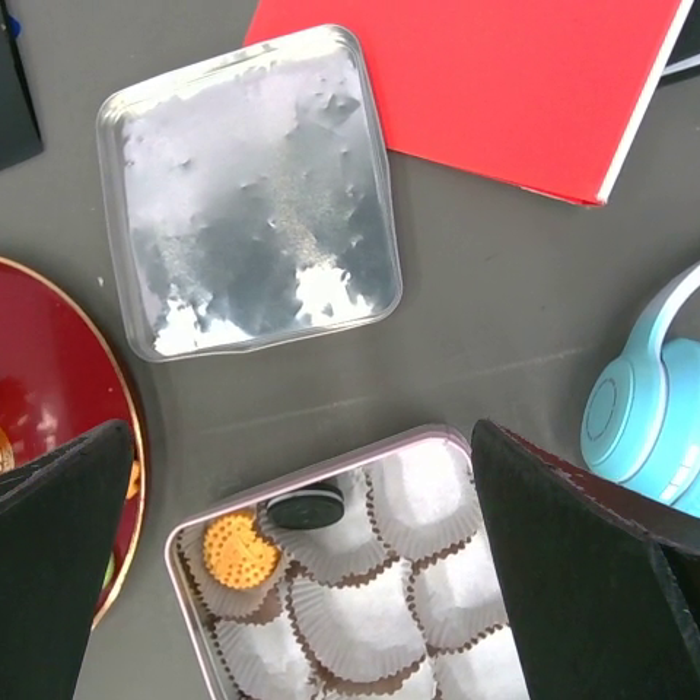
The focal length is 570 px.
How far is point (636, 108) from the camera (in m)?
0.286
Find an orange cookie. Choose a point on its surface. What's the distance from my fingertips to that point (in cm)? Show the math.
Where the fingertips would meet: at (300, 432), depth ≈ 14.9 cm
Orange cookie: at (242, 560), depth ≈ 35.4 cm
Forward = object depth - fingertip depth = 35.4 - 14.9 = 20.5 cm
Right of the fingertips ≈ -4.1 cm
Down from the fingertips ≈ 10.8 cm
Total distance = sqrt(forward^2 + right^2 + down^2) = sqrt(20.5^2 + (-4.1)^2 + 10.8^2) = 23.5 cm
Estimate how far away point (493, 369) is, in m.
0.341
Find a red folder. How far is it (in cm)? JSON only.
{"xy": [527, 94], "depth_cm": 31.1}
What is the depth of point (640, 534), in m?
0.078
